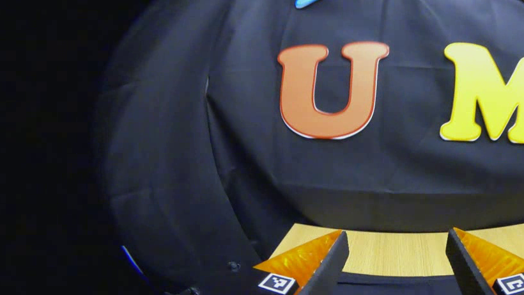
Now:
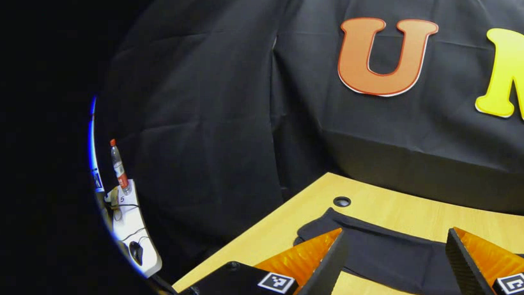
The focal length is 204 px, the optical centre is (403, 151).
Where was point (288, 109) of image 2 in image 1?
[239, 160]
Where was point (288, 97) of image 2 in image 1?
[236, 147]
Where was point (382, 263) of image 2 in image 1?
out of view
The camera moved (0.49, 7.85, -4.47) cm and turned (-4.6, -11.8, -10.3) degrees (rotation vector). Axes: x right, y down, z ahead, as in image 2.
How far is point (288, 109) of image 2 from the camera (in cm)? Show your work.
In image 1: (239, 160)
Lens distortion: too large to triangulate
Depth by eye ≈ 68.1 cm
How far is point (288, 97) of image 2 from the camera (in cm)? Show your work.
In image 1: (236, 147)
Lens distortion: too large to triangulate
Depth by eye ≈ 66.6 cm
